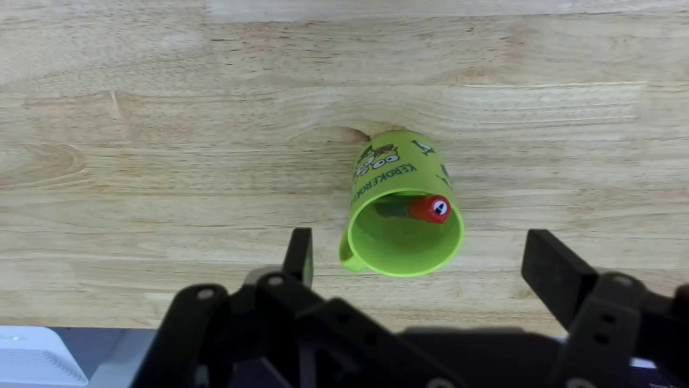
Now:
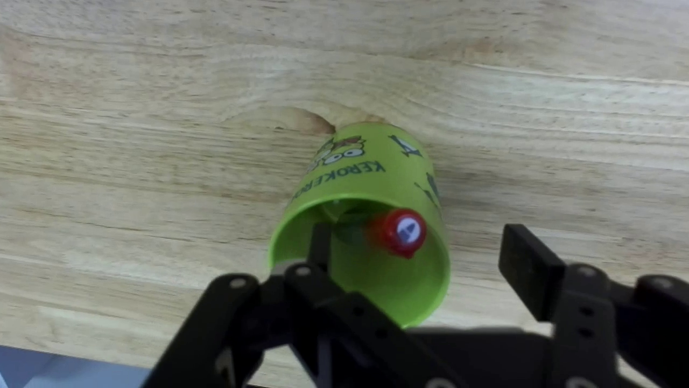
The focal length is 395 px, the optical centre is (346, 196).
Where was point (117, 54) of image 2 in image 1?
[208, 103]
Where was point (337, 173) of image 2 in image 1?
[386, 175]
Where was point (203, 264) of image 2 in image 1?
[275, 245]
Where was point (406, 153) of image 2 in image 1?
[425, 153]
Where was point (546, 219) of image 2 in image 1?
[525, 182]
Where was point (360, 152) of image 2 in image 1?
[397, 157]
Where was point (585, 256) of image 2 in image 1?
[554, 205]
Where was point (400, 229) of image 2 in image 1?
[435, 208]
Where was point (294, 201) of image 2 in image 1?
[360, 197]
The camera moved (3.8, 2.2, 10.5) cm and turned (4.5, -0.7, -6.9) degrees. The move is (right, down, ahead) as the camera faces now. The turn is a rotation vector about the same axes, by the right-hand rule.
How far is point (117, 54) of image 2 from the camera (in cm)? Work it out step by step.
Same point in image 1: (208, 103)
Lens distortion: small
Corrected for the turn = (208, 103) rotated by (-4.5, 0.7, 6.9) degrees = (226, 120)
Shift in x = 226 - 117 = 109 px
Pixels from centre = 226 - 346 = -120 px
Depth = (focal length * move right - pixels from centre * move ahead) / shift = (395 * 3.8 - (-120) * 10.5) / 109 = (1501 - (-1260)) / 109 = 2761 / 109 = 25.3 cm
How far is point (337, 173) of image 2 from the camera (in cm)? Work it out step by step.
Same point in image 1: (386, 175)
Lens distortion: small
Corrected for the turn = (386, 175) rotated by (-4.5, 0.7, 6.9) degrees = (391, 211)
Shift in x = 391 - 337 = 54 px
Pixels from centre = 391 - 346 = 45 px
Depth = (focal length * move right - pixels from centre * move ahead) / shift = (395 * 3.8 - 45 * 10.5) / 54 = (1501 - 472.5) / 54 = 1028.5 / 54 = 19.0 cm
